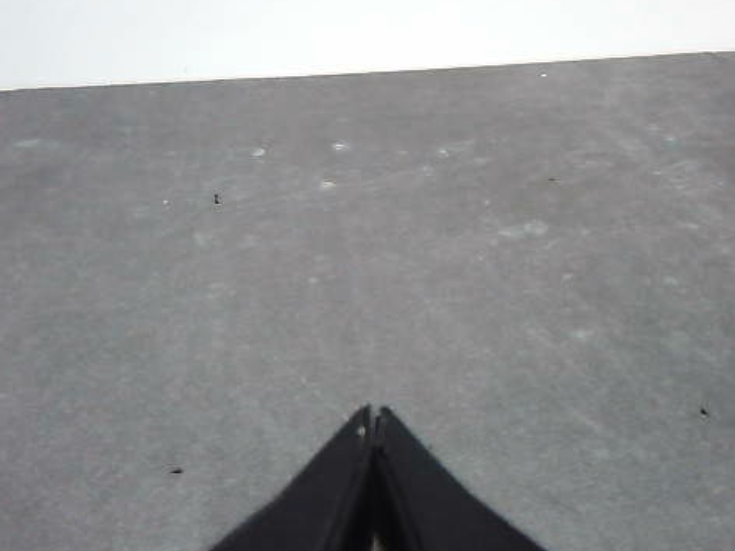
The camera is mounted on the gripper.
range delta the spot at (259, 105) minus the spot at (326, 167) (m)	0.119
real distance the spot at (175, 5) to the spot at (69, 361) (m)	0.443
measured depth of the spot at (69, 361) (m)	0.333
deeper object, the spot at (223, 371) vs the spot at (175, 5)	spot at (175, 5)
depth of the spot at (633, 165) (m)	0.514
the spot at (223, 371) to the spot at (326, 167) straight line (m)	0.237
